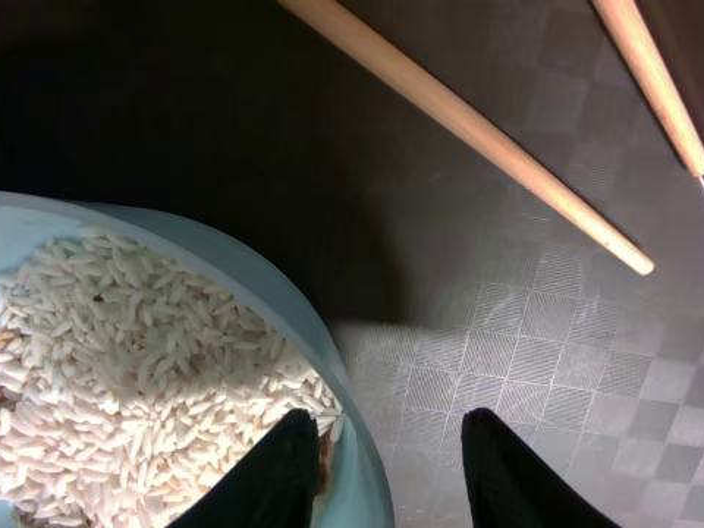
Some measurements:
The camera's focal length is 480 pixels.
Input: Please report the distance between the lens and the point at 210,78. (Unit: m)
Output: 0.105 metres
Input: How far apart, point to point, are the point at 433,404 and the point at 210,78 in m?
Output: 0.095 metres
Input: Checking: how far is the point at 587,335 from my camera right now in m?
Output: 0.117 metres
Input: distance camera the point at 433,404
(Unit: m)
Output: 0.125 metres
